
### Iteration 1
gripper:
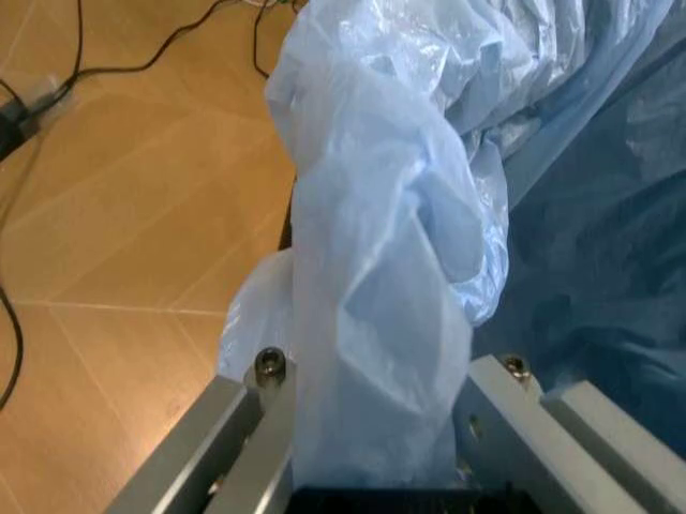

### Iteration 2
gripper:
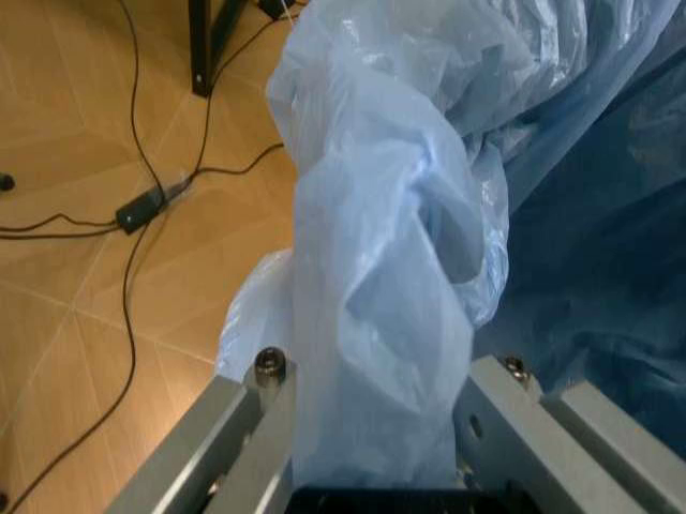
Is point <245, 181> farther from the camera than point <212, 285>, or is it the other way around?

Point <245, 181>, by depth.

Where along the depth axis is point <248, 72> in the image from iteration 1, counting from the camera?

36.3 in.

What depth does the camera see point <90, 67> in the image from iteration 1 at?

About 31.1 in from the camera.

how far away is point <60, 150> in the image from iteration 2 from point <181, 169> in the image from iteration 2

12.5 in

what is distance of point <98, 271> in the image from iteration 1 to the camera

25.0 in from the camera.

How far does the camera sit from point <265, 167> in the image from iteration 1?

32.5 in.

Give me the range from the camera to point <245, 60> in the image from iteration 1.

About 36.8 in from the camera.

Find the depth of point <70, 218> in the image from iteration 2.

The camera is 35.7 in from point <70, 218> in the image from iteration 2.

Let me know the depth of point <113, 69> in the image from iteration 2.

Looks like 44.4 in.

